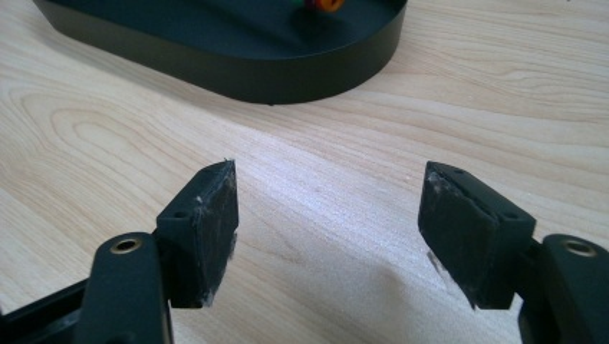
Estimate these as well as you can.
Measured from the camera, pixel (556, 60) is 18 centimeters away.
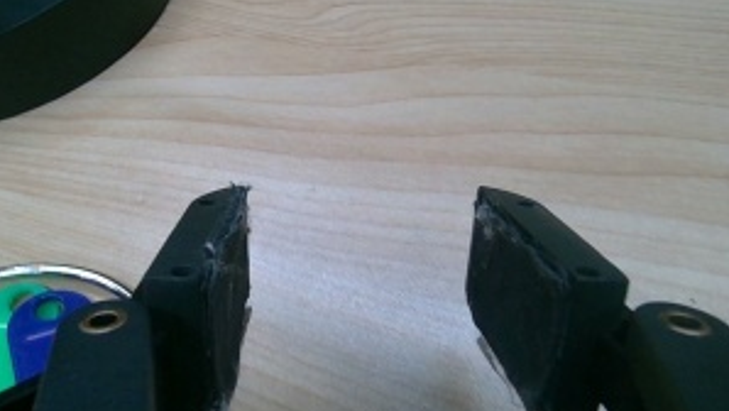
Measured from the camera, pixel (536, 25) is 19 centimeters away.
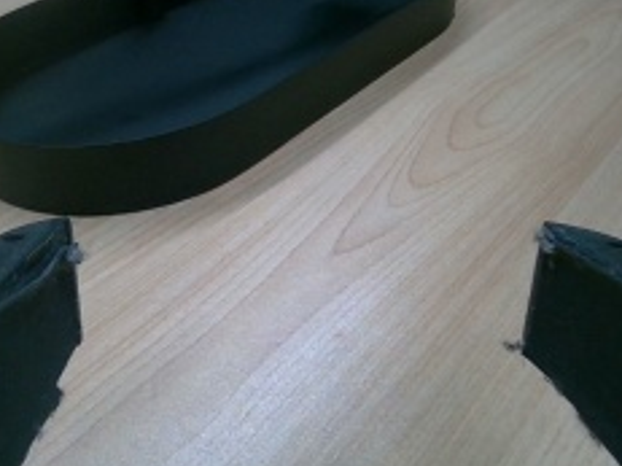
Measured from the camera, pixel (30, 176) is 20 centimeters away.
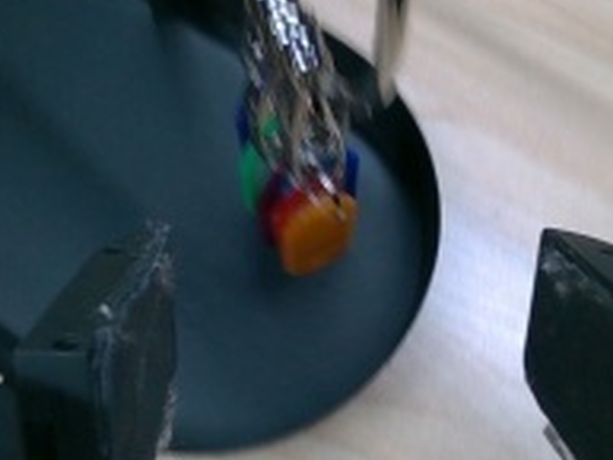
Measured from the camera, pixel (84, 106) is 26 centimeters away.
